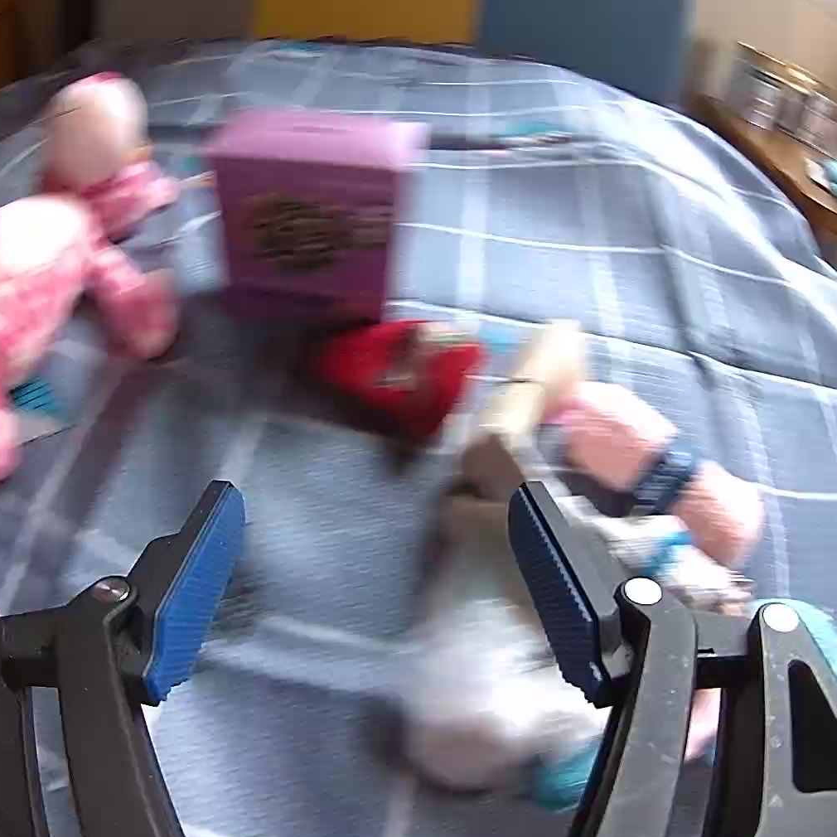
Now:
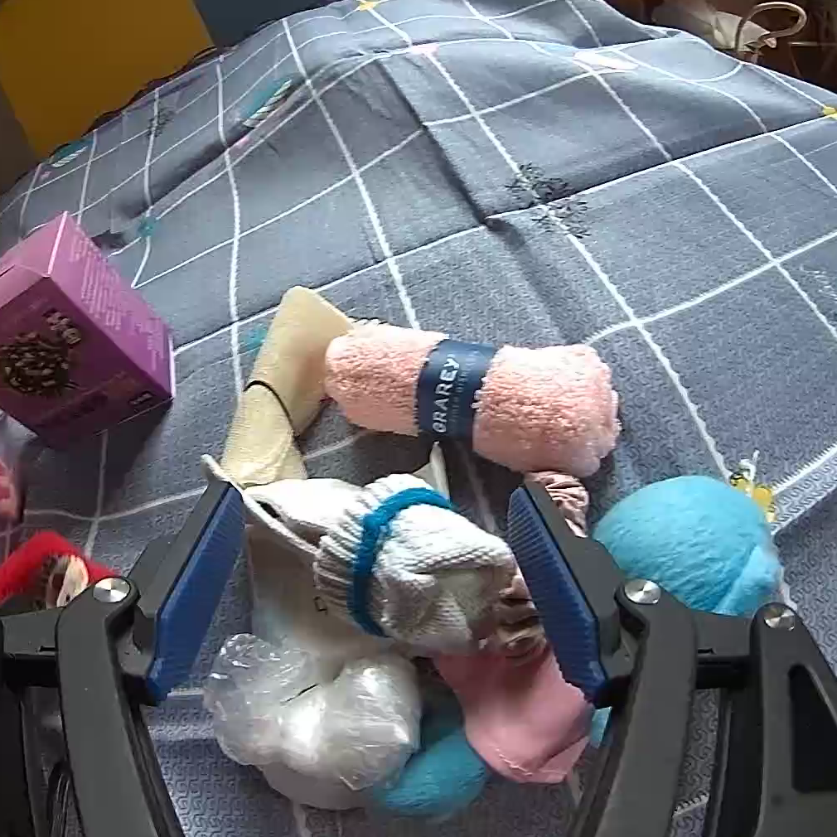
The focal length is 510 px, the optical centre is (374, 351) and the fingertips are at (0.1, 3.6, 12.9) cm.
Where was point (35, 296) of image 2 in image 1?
[368, 179]
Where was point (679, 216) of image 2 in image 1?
[809, 429]
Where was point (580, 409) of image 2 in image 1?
[744, 530]
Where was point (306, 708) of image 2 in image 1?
[532, 681]
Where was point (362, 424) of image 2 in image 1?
[586, 462]
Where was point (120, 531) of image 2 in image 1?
[291, 437]
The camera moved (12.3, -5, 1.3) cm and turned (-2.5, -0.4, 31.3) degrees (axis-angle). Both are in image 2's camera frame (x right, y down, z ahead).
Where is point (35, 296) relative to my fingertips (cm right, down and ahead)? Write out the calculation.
Same point in image 1: (368, 179)
Lens distortion: too large to triangulate
Estimated depth ≈ 20.5 cm
Right of the camera ≈ -16.3 cm
Down from the camera ≈ -2.7 cm
From the fingertips = (right, down, depth) − fingertips = (-16.3, -2.7, 20.5) − (0.1, 3.6, 12.9) = (-16.4, -6.3, 7.6) cm
Between the fingers? no
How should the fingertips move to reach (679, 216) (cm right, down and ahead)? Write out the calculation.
Same point in image 1: (809, 429)
Lens distortion: too large to triangulate
Estimated depth ≈ 25.5 cm
Right of the camera ≈ 18.0 cm
Down from the camera ≈ -8.0 cm
From the fingertips = (right, down, depth) − fingertips = (18.0, -8.0, 25.5) − (0.1, 3.6, 12.9) = (17.9, -11.6, 12.6) cm
Between the fingers? no
